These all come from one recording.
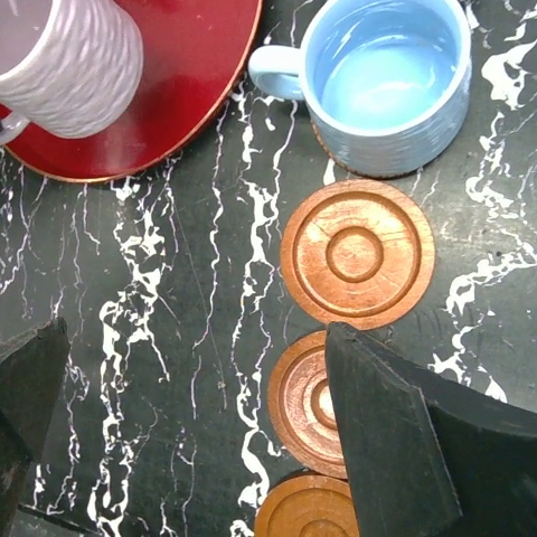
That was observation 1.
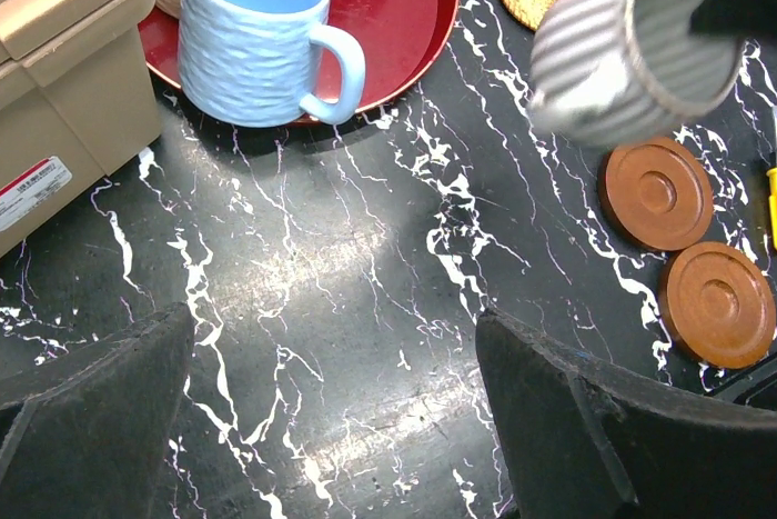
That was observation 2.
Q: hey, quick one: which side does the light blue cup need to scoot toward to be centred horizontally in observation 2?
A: right
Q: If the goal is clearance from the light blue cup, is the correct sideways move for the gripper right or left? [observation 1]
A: left
